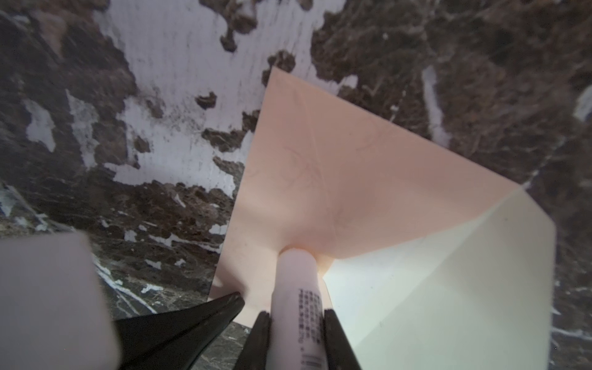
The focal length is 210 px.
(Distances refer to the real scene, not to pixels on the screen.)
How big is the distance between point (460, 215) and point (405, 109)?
56 mm

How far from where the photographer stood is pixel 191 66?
0.275 feet

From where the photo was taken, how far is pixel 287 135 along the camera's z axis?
91 millimetres

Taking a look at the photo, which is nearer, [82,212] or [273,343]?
[273,343]

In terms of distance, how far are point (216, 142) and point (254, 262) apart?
2.76 inches

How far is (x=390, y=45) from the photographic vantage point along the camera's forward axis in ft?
0.24

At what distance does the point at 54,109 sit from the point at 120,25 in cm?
5.6

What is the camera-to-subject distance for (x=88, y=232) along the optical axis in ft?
0.44

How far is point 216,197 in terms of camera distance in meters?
0.11

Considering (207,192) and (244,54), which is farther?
(207,192)

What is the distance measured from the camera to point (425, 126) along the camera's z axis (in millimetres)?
83

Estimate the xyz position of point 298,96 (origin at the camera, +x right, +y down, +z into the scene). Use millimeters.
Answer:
(2, -34, 84)

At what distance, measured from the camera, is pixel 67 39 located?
0.278ft

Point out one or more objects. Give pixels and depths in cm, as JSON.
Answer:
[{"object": "pale pink tube", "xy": [296, 281], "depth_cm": 9.6}, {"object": "envelope", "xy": [336, 161], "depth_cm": 9.3}]

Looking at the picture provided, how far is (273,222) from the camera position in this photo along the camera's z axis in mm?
111

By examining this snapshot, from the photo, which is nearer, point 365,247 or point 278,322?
point 278,322

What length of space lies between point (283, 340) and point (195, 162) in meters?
0.08

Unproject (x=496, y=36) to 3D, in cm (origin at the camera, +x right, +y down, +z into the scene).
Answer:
(6.7, -4.6, 6.9)
